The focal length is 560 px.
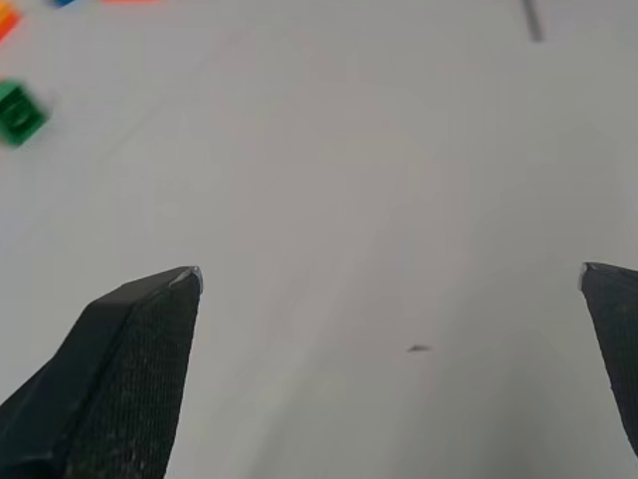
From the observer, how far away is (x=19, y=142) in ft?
1.156

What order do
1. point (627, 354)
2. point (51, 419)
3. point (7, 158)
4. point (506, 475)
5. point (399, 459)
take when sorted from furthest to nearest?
point (7, 158)
point (399, 459)
point (506, 475)
point (627, 354)
point (51, 419)

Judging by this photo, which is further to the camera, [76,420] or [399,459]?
[399,459]

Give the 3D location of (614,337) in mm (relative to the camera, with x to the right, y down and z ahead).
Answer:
(49, 16, 89)

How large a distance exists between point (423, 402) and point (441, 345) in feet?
0.075

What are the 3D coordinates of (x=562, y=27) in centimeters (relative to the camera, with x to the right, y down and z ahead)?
(13.9, -12.1, 30.8)

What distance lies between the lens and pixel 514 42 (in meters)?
0.308

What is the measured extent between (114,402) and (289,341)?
154 millimetres

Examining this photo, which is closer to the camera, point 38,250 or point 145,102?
point 38,250

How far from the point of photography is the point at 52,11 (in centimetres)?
47.6

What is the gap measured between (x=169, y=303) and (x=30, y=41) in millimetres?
447

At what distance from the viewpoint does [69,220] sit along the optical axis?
298 millimetres

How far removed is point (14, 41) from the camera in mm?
454

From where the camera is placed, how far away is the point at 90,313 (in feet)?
0.249

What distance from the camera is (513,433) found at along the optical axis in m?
0.148

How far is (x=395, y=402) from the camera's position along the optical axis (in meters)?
0.190

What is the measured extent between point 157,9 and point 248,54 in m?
0.124

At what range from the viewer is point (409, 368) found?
19.7 cm

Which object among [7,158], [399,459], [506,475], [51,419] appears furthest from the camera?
[7,158]

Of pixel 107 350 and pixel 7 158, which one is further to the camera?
pixel 7 158

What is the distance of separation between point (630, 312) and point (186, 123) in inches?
11.41

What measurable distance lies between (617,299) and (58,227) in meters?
0.279

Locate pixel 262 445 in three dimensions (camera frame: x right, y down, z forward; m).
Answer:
(-0.019, 0.072, 0.194)
